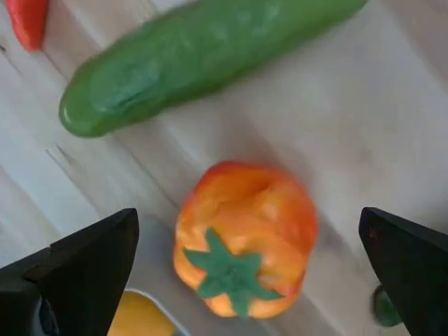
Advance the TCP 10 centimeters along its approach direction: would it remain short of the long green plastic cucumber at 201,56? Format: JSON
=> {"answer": false}
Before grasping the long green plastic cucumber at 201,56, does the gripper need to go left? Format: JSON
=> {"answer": true}
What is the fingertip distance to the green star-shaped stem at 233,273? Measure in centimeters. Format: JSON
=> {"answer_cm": 3.9}
